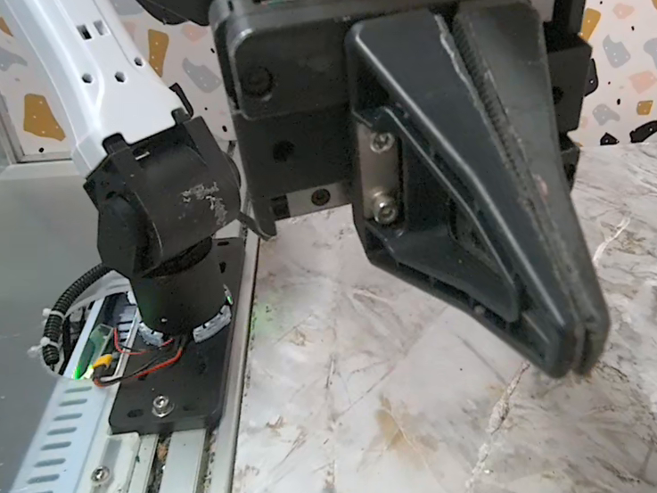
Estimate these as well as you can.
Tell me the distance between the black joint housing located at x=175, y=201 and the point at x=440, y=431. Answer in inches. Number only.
8.6
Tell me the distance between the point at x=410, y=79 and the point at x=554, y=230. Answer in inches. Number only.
1.7
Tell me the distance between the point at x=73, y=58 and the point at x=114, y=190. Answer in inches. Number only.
2.9
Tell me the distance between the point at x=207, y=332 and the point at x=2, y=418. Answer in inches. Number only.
5.4
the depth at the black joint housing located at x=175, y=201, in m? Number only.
0.394
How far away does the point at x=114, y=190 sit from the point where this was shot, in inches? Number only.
15.3
